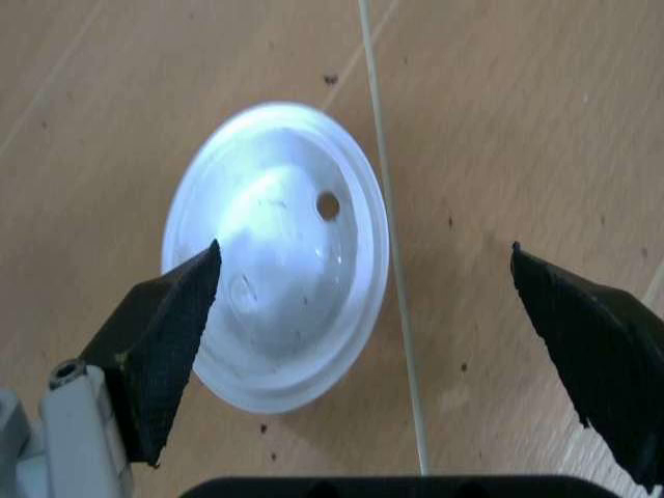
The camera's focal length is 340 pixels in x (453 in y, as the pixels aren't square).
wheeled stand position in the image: can't see any wheeled stand
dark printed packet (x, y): not in this picture
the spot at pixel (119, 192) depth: 18.0cm
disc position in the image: (275, 250)
